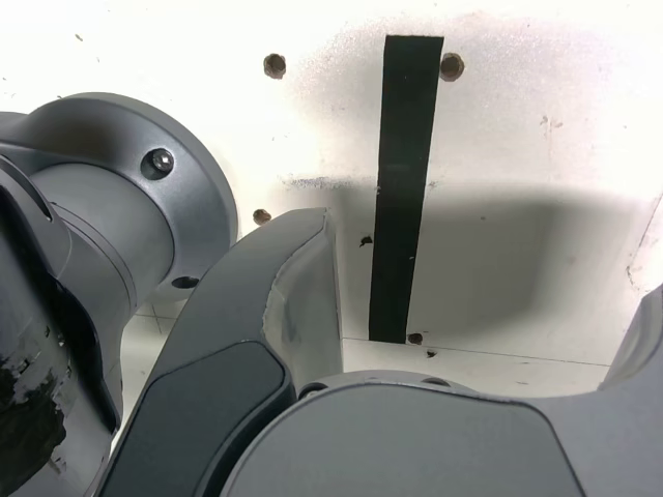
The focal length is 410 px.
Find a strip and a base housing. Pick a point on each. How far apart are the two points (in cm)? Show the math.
Strip: at (405, 186), depth ≈ 17.1 cm
Base housing: at (113, 217), depth ≈ 14.7 cm
Difference in the image plane ≈ 11.2 cm
Depth difference = 17.1 − 14.7 = 2.4 cm
Straight-line distance = √(difference in the image plane² + depth difference²) = √(11.2² + 2.4²) = 11.5 cm
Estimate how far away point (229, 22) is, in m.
0.14
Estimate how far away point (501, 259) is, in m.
0.18
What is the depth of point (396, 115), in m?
0.15
